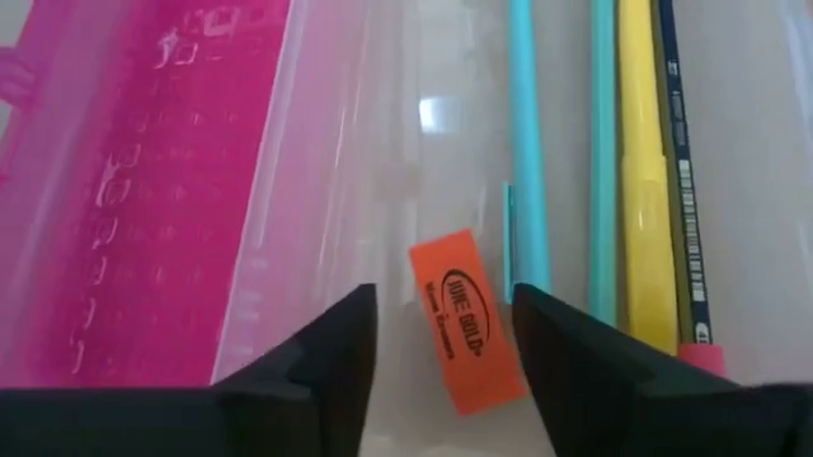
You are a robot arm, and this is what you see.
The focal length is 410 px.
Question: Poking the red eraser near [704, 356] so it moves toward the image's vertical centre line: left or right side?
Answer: right

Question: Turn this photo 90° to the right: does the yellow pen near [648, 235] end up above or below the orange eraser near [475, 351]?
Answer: below

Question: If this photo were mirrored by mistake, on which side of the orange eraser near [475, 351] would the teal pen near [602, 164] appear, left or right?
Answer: left

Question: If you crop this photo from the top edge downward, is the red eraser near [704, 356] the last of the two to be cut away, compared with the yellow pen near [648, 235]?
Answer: yes

